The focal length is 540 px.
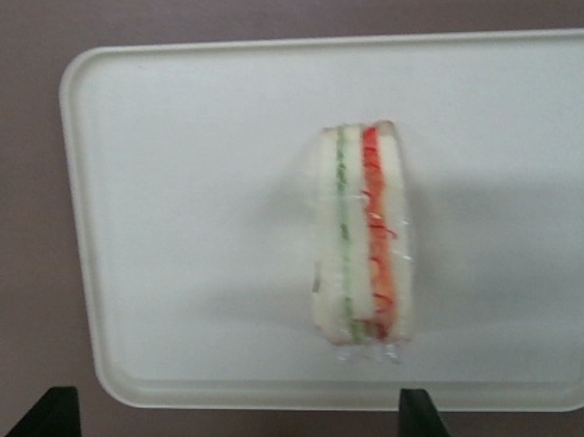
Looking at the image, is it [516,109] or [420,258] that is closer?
[516,109]

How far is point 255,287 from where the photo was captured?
39.6cm

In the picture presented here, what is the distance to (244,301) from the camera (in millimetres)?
400

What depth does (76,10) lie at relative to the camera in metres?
0.358

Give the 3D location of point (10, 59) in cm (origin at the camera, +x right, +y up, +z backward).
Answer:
(-19.3, 10.9, -36.8)

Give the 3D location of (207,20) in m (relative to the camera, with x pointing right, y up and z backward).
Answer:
(-0.055, 0.129, -0.354)

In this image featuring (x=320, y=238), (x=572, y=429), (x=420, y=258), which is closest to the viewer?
(x=320, y=238)

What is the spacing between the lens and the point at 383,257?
0.310m

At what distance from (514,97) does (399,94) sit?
0.074m

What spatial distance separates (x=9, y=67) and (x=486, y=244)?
0.351 metres

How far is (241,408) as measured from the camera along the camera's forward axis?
16.56 inches

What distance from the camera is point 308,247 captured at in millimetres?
387

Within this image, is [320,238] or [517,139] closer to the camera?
[320,238]

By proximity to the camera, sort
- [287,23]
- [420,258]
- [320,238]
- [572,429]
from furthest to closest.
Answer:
[572,429]
[420,258]
[287,23]
[320,238]

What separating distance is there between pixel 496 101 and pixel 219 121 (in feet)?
0.602

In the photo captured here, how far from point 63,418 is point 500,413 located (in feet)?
1.183

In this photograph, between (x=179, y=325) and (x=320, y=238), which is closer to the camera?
(x=320, y=238)

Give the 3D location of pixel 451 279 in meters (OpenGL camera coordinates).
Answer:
(0.113, -0.043, -0.386)

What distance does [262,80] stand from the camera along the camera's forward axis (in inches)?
14.20

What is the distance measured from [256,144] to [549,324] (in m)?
0.244

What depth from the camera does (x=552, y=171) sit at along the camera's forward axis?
36.3 centimetres

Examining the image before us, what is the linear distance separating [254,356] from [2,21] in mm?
294

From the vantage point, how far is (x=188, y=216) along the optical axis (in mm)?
386
